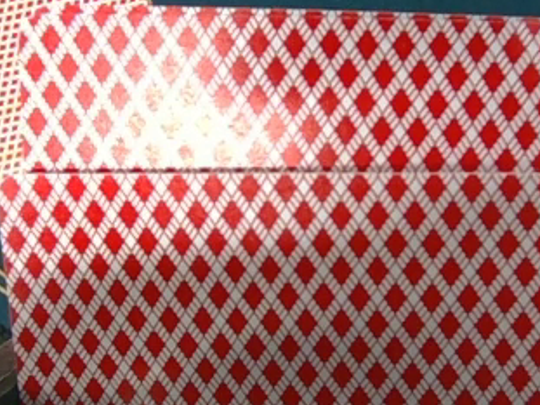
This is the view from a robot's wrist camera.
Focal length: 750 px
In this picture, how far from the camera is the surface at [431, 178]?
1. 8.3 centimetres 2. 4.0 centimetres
1
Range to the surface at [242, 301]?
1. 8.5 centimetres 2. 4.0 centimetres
1
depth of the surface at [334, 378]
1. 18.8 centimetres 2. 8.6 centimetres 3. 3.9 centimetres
2
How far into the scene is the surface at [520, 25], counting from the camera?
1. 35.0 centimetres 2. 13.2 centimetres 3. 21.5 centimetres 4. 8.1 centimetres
4
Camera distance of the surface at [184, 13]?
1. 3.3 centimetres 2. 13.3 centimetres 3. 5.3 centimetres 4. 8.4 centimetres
4
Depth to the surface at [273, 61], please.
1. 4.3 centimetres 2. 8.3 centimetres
2
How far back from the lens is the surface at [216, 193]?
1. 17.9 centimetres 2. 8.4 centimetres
2
